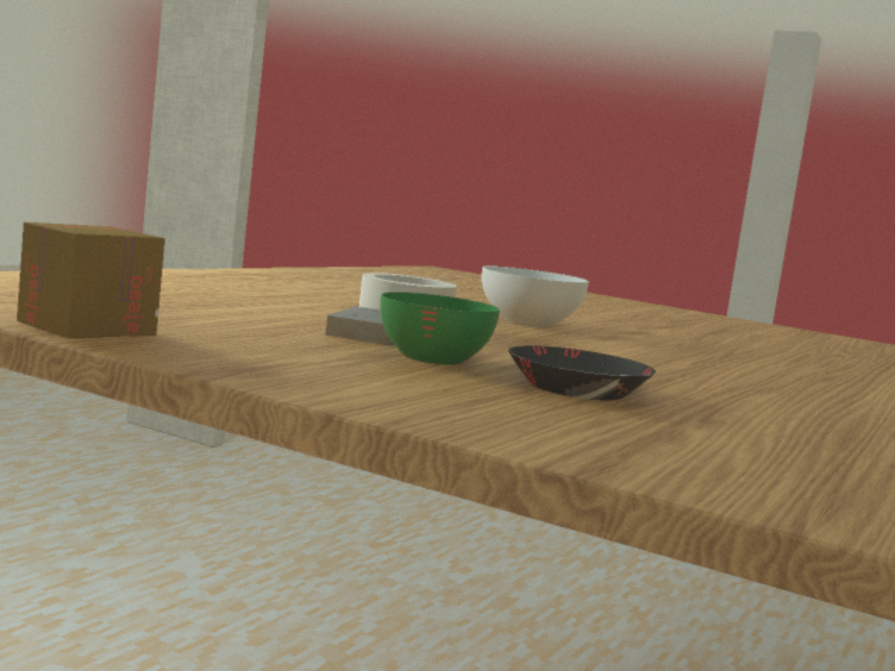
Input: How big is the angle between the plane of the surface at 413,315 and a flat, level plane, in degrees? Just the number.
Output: 84
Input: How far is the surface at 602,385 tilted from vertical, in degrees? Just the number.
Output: 42
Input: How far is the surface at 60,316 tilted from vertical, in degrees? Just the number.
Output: 0
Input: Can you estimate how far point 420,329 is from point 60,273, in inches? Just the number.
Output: 11.2
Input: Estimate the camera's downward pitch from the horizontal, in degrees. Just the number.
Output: 8
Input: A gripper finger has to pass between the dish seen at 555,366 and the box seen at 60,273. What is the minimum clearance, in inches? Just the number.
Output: 11.3
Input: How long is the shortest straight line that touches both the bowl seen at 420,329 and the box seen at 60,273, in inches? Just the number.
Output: 7.2
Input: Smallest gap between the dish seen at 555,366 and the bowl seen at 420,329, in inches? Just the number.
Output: 1.0
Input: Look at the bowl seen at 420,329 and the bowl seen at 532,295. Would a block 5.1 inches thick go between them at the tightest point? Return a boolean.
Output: True
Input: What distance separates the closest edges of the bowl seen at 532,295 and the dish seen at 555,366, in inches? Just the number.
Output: 10.8
